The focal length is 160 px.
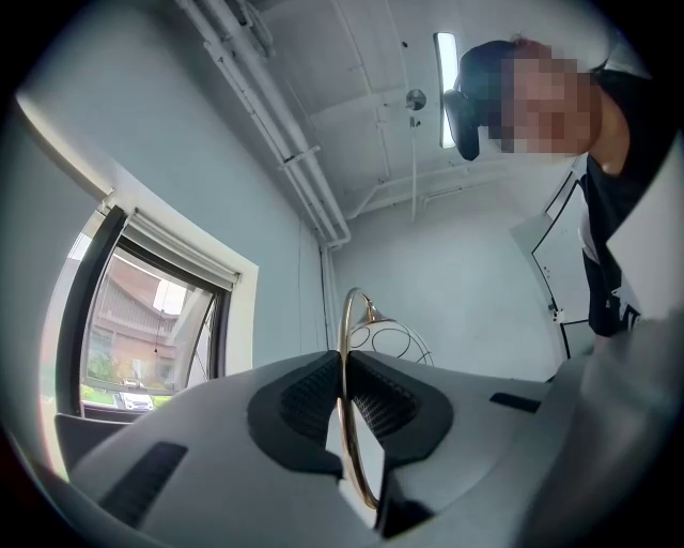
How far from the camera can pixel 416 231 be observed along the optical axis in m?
2.165

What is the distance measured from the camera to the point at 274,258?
3.573 feet

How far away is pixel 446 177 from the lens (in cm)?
203.4

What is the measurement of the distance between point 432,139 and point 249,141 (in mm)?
2236

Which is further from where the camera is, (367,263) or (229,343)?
(367,263)

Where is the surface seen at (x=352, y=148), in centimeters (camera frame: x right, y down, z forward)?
(13.7, -157.9, 173.8)

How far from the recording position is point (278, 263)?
3.695 ft

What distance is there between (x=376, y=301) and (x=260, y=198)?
5.340 feet

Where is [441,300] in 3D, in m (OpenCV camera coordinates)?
(1.202, 0.321, 1.739)

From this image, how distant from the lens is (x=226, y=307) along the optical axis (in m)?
0.829

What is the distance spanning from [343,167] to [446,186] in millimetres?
1597

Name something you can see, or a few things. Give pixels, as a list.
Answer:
- shade [390,340]

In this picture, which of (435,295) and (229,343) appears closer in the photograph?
(229,343)

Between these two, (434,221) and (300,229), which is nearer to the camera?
(300,229)

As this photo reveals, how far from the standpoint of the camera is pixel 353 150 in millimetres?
1766

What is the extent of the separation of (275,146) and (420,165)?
6.720 ft

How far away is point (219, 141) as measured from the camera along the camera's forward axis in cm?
70.2

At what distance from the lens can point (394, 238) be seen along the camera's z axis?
2214 millimetres
